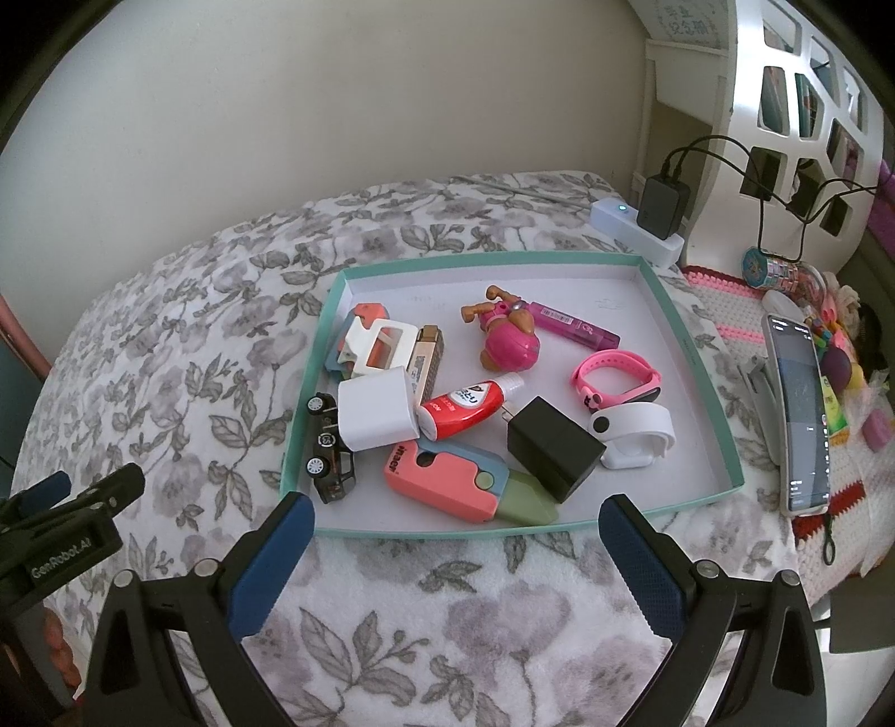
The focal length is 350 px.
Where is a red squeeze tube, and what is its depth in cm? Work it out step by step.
Position in the image: (446, 415)
Endpoints: (464, 388), (479, 422)
Span in pixels = sqrt((479 - 464)^2 + (422 - 388)^2) = 37 px
Real span: about 2.2 cm
Depth = focal length * real span / span in pixels = 350 * 2.2 / 37 = 20.8 cm
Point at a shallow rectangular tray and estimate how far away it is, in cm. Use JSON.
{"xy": [610, 291], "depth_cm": 29.3}
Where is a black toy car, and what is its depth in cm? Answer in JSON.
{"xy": [330, 465], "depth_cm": 19.2}
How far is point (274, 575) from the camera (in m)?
0.072
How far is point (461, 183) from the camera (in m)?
0.451
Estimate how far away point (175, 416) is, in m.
0.265
